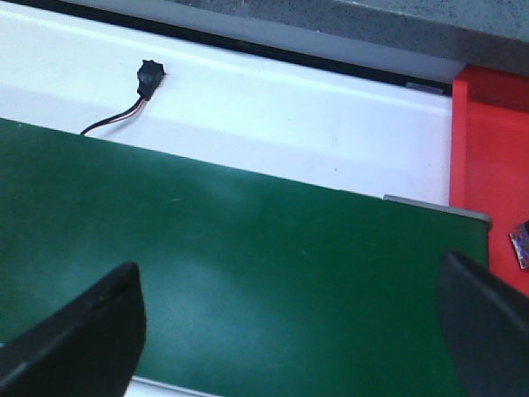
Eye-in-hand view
Q: From the camera's view, does the red tray at x=514, y=157 sit left or right of the gripper?
A: right
Q: As pictured, are the gripper fingers to the right or the left of the small black connector at x=150, y=72?
A: right
Q: With respect to the picture, does the red tray at x=514, y=157 head down or up to reach the small black connector at x=150, y=72?
A: up
